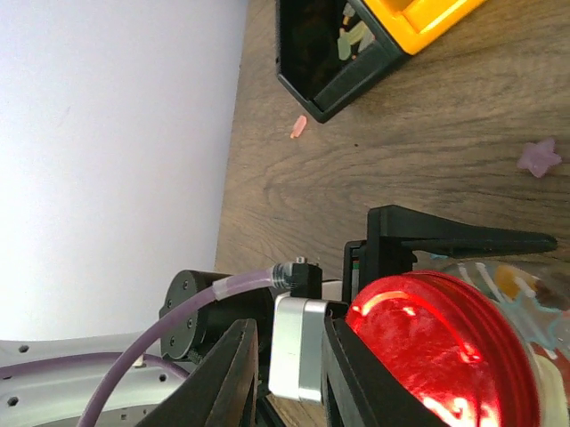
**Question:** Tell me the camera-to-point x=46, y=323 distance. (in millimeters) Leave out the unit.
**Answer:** 657

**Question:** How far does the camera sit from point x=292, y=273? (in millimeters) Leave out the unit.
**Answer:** 157

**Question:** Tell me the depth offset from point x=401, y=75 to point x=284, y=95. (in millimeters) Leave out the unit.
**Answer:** 206

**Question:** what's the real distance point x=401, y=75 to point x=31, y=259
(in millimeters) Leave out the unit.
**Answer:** 689

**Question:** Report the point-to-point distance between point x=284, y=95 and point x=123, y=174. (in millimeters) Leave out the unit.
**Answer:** 379

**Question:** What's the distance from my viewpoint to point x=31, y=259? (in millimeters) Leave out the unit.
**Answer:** 634

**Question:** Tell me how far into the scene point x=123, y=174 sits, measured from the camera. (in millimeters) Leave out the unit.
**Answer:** 688

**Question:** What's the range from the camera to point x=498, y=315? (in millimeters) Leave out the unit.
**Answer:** 96

